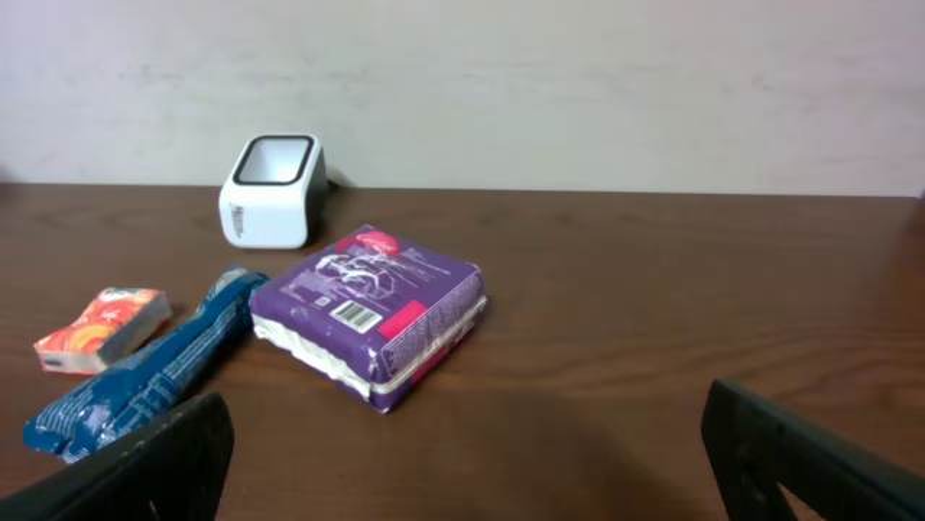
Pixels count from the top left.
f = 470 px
(1) I need the distance between the fingertips and the scanner.
[1] 1.526 meters
[2] 0.983 meters
[3] 0.634 meters
[4] 0.408 meters
Solution: [4] 0.408 meters
